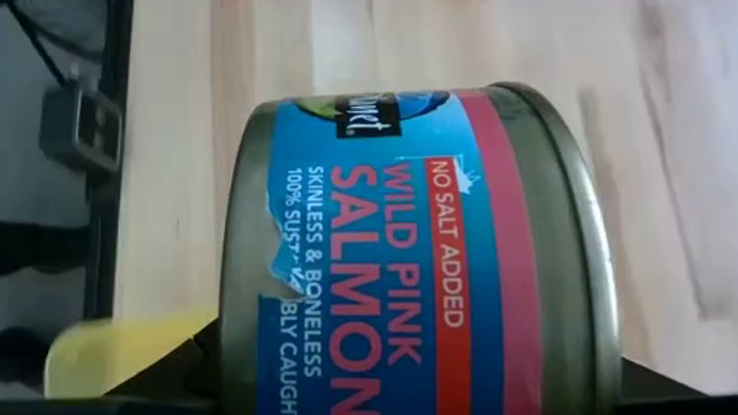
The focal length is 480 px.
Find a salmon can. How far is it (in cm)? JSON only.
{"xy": [420, 351], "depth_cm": 5.4}
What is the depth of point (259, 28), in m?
0.357
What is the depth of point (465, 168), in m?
0.064
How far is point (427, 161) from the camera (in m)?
0.065
